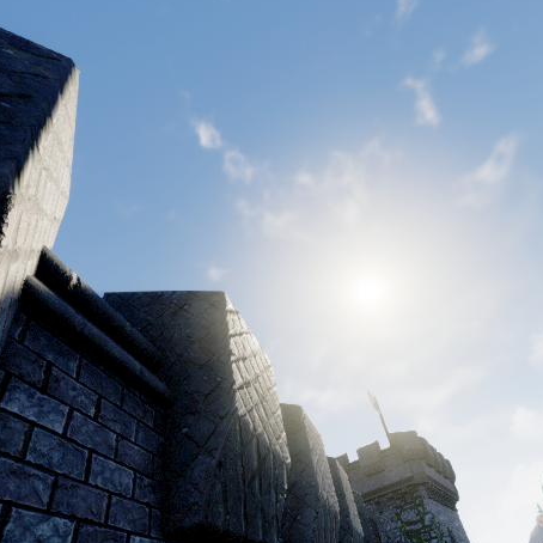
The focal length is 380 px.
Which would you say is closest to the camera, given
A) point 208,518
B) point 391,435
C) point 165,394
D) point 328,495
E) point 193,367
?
point 208,518

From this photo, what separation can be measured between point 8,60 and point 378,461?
1078 inches

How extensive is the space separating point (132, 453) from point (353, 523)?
5544 mm

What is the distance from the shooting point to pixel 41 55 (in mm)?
1959

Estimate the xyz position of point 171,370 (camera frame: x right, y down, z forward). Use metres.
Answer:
(-0.75, 0.77, 2.94)

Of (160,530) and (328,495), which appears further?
(328,495)

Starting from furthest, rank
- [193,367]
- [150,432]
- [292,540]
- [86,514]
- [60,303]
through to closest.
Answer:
[292,540] → [193,367] → [150,432] → [60,303] → [86,514]

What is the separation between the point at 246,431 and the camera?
106 inches

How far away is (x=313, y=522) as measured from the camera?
162 inches

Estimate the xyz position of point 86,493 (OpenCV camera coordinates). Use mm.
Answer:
(-855, 1045, 1781)

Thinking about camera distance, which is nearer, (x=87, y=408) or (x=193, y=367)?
(x=87, y=408)

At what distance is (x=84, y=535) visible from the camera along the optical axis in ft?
5.50

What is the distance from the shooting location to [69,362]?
2.01 meters

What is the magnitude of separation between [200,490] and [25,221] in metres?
1.74

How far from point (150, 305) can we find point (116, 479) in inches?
67.7

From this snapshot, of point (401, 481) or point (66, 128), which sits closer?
point (66, 128)

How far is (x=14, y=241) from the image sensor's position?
140cm

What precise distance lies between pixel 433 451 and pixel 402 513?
21.0 ft

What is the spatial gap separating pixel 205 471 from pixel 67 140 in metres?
2.07

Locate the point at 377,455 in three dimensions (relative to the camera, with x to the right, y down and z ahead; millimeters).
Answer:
(7166, 12416, 24325)

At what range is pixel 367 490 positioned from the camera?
23791 millimetres

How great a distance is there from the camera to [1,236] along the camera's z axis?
1.23 m

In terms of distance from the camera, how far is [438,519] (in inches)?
868
